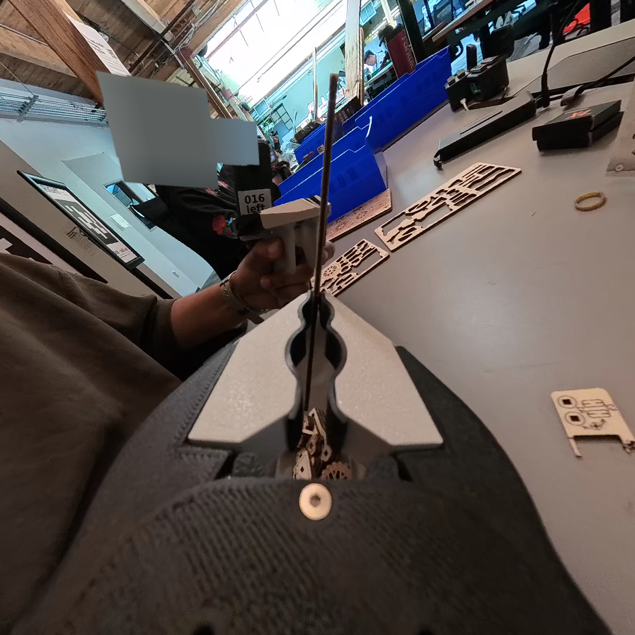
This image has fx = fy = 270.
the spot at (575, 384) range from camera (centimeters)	14
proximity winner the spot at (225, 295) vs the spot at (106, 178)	spot at (225, 295)
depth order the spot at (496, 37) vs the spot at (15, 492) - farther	spot at (496, 37)
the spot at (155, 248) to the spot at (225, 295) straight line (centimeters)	465
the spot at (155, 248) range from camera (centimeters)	418
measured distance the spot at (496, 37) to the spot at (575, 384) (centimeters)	70
